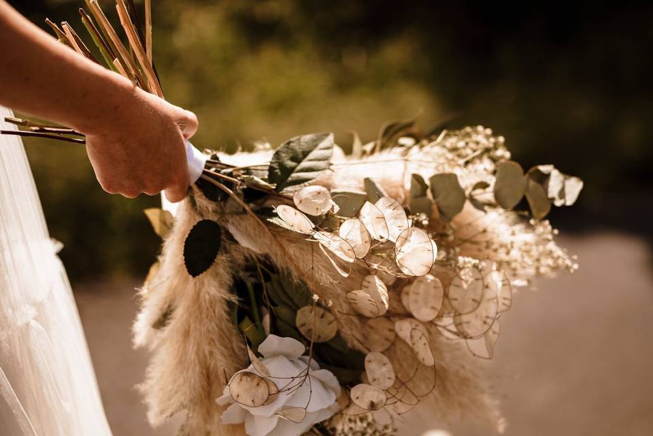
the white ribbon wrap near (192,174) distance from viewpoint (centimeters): 79.6
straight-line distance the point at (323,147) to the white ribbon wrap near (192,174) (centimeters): 12.8
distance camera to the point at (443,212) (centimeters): 88.1
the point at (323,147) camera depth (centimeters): 84.2
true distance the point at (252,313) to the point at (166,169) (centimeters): 16.3
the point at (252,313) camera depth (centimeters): 83.5
